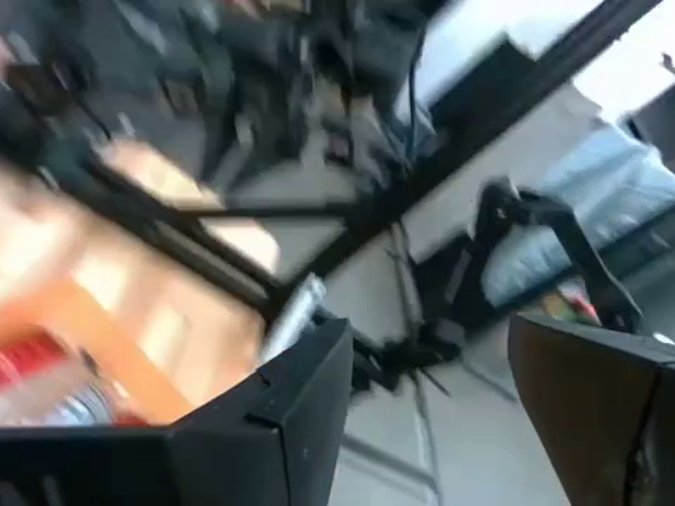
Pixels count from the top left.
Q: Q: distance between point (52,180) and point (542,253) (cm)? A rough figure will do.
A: 265 centimetres
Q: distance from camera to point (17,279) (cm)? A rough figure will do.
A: 45 centimetres
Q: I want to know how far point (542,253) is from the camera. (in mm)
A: 2671 millimetres
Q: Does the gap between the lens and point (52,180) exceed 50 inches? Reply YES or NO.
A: NO
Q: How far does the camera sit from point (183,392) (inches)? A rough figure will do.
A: 20 inches
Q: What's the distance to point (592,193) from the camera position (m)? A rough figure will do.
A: 2.66 metres
